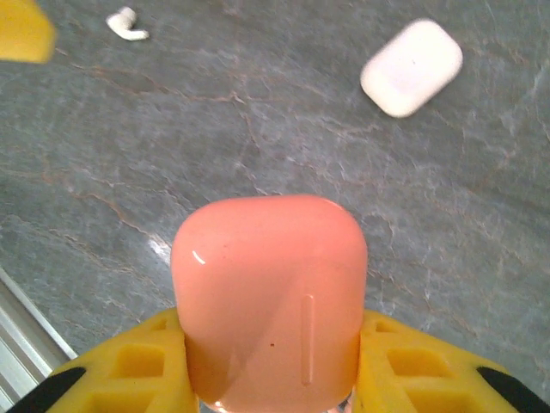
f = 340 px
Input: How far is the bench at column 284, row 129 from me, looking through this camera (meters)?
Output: I'd say 0.245 m.
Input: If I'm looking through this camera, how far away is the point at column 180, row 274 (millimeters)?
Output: The depth is 71 mm.
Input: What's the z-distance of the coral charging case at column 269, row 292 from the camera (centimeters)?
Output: Estimated at 6.8 cm.
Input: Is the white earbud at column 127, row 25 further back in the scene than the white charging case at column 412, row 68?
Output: Yes.
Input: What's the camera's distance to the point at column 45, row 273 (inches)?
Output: Depth: 11.1 in.
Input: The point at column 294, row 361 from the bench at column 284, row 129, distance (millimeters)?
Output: Best guess: 193 mm.
